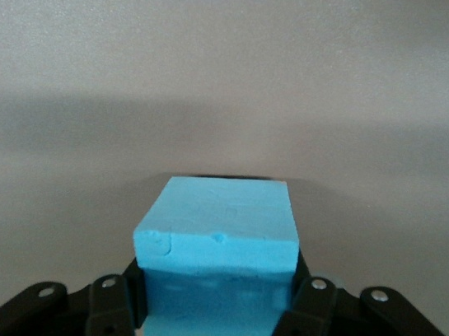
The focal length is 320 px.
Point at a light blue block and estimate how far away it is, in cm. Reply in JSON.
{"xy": [217, 240], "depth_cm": 11.0}
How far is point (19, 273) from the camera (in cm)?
20.1
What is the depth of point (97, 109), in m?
0.18
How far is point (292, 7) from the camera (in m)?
0.17
